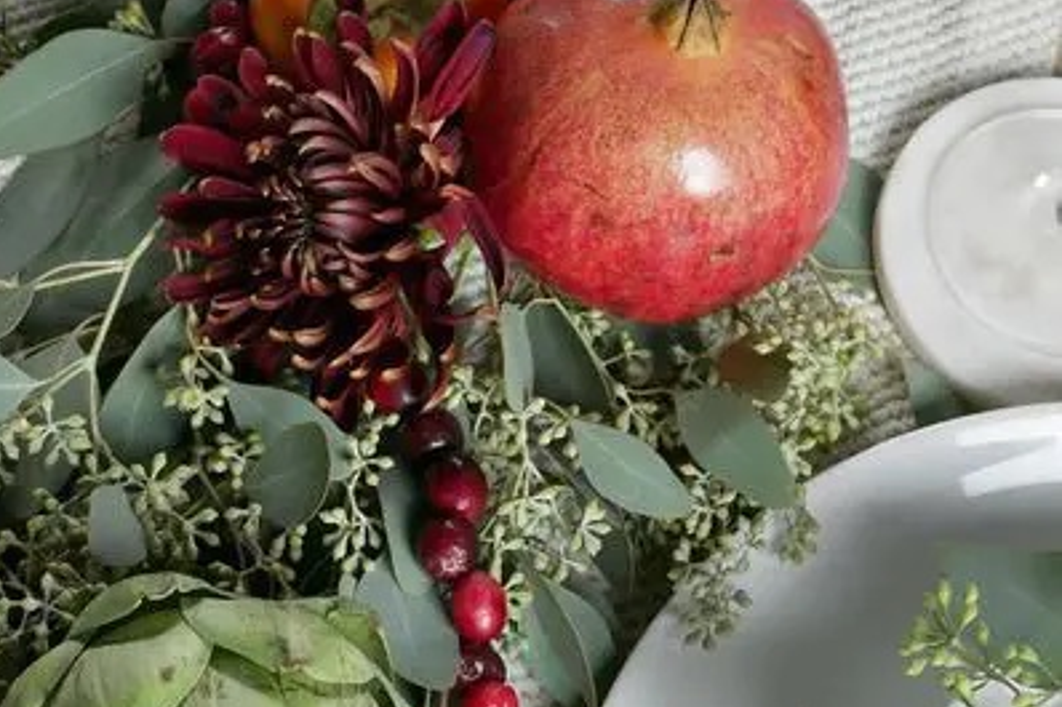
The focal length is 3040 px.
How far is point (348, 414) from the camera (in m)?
0.754
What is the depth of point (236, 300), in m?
0.715
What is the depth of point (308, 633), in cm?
69.5
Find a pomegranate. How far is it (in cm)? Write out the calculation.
Location: (660, 132)
Edges: (468, 140), (847, 124)
Apparent size = √((847 - 468)² + (140 - 124)²) = 379 px
Real size ≈ 9.2 cm
Distance = focal length · real size / apparent size = 3040 · 9.2 / 379 = 73.8 cm
